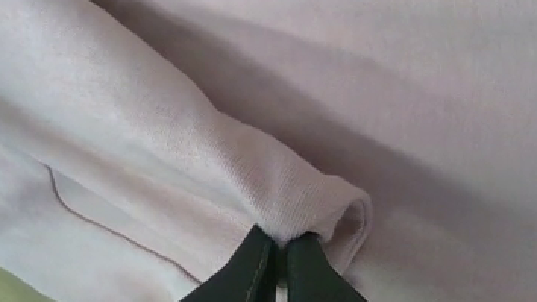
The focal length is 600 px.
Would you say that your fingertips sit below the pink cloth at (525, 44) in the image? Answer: Yes.
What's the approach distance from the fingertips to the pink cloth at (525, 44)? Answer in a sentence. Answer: Measured along the approach axis, the fingertips are short of the pink cloth at (525, 44) by 22 mm.
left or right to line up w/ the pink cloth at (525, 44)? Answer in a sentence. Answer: Measured against the claw, the pink cloth at (525, 44) lies right.
